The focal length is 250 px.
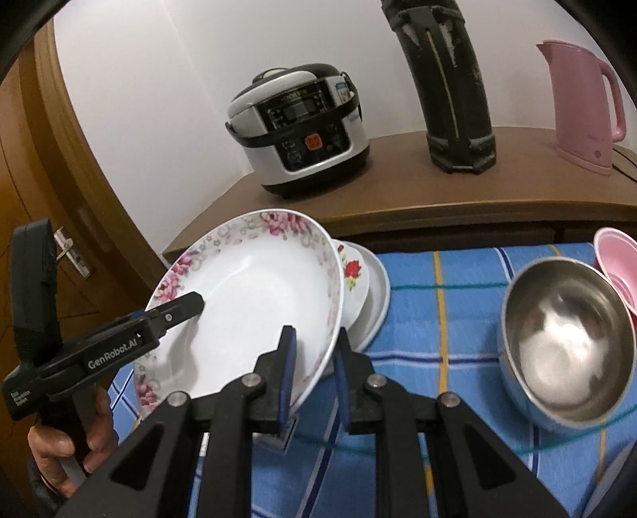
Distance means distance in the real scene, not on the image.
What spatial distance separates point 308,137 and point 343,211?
0.12 m

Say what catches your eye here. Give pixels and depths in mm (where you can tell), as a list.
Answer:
- pink plastic bowl (616,259)
- round stainless steel bowl (565,339)
- plain white plate (378,295): 232 mm

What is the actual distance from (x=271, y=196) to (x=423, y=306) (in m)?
0.35

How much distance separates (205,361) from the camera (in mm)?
151

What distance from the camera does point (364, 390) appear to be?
74mm

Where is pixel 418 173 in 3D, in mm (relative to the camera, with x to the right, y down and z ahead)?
(159, -147, 314)

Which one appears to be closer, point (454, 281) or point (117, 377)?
point (454, 281)

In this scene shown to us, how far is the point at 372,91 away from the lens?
0.46 metres

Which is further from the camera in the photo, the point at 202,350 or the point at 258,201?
the point at 258,201

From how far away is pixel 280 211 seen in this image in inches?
6.85

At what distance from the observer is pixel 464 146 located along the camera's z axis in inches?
9.52

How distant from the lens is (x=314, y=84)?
10.39 inches

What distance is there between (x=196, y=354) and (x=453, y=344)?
19.9 centimetres

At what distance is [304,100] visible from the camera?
0.28 metres

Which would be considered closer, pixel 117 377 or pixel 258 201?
pixel 117 377

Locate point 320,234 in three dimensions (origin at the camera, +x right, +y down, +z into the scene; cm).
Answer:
(0.6, -2.3, 14.4)

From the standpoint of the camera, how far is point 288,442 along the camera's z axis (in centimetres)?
15.9

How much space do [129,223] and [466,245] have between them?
58.8 cm
